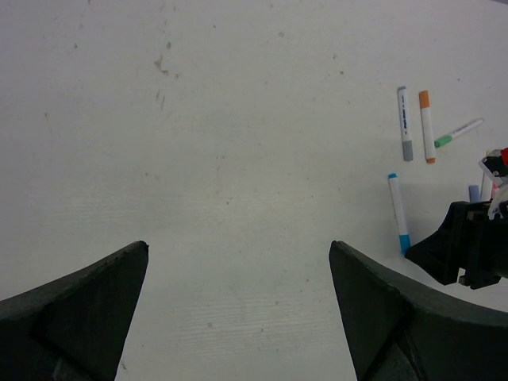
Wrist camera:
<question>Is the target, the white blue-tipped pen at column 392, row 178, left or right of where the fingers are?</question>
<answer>right</answer>
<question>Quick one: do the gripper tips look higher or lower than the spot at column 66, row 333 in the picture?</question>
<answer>higher</answer>
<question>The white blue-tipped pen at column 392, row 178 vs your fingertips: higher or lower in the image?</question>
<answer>higher</answer>
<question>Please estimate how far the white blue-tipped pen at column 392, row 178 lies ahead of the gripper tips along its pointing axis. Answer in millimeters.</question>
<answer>249</answer>
